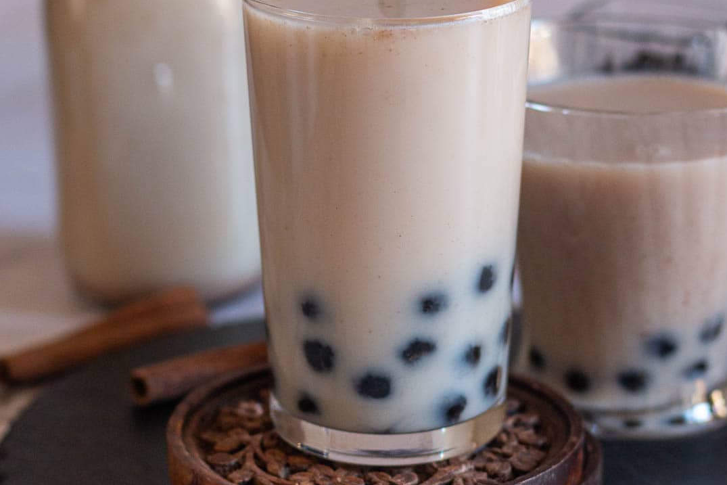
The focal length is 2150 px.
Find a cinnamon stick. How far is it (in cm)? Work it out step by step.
Location: (191, 371)
Opposite edges: (130, 391), (266, 348)
Apparent span = √((266 − 130)² + (391 − 348)²) = 143 px
Real span ≈ 4.2 cm
Depth = focal length × real span / apparent span = 2150 × 4.2 / 143 = 63.1 cm
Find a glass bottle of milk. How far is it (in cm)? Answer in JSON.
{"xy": [147, 36], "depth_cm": 69.4}
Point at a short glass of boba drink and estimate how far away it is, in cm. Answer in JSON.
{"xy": [386, 199], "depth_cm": 51.9}
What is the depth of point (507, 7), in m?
0.515
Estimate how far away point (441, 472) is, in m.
0.543
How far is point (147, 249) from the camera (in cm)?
72.3
